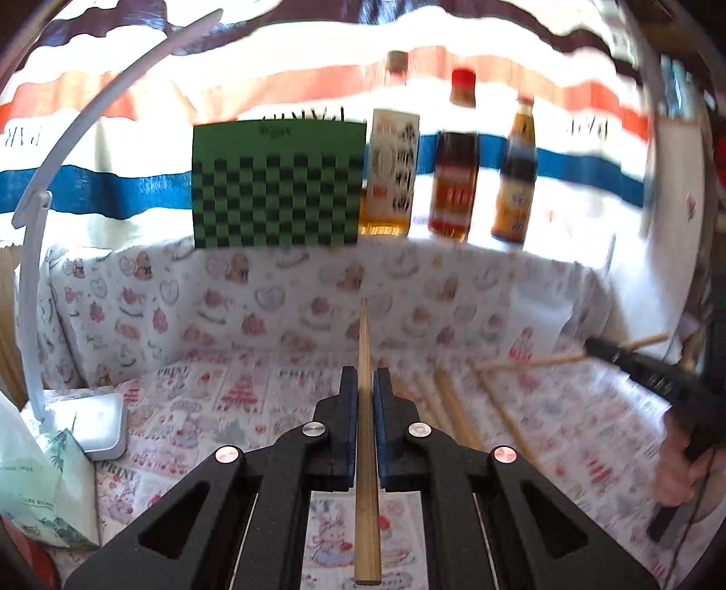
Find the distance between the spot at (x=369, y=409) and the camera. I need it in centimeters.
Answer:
Close to 10.5cm.
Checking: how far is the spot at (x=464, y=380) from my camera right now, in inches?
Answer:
Estimated at 12.4in.
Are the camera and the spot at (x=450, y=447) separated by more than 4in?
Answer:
no
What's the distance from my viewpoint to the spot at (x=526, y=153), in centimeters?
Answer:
About 31.8cm.
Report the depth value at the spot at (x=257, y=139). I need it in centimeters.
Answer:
The depth is 22.0cm.
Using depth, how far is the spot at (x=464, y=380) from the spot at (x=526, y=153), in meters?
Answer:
Around 0.332m.
